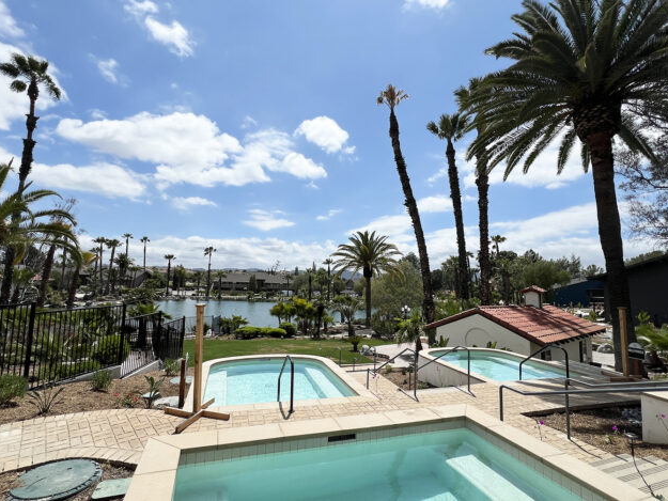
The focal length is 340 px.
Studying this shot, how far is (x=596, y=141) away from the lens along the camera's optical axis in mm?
11734

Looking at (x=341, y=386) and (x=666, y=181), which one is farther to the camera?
(x=666, y=181)

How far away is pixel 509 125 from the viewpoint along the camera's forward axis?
13.0 metres

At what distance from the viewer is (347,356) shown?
53.7ft

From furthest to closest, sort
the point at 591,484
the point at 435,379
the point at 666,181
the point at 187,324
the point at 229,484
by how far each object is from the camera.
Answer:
the point at 187,324
the point at 666,181
the point at 435,379
the point at 229,484
the point at 591,484

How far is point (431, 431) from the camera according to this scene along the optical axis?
6.45 meters

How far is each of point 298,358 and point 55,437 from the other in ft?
26.1

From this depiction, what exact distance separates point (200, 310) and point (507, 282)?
108 feet

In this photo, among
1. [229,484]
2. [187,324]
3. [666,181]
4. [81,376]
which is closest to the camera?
[229,484]

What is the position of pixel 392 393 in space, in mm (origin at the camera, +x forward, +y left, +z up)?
(9152, -1565, -3809)

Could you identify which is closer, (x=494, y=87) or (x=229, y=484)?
(x=229, y=484)

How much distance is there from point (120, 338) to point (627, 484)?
39.8 feet

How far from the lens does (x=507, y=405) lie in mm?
8054

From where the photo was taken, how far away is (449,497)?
5.18 metres

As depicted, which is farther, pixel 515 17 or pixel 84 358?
pixel 515 17

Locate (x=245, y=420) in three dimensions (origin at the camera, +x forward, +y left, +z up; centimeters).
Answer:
(694, 178, -342)

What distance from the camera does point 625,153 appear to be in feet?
57.8

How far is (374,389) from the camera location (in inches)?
381

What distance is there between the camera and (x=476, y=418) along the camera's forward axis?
6440mm

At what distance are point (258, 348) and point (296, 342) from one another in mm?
4995

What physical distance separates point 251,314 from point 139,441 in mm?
57359

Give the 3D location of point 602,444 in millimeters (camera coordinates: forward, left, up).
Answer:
(5944, -4656, -3376)

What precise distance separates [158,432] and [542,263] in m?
53.6
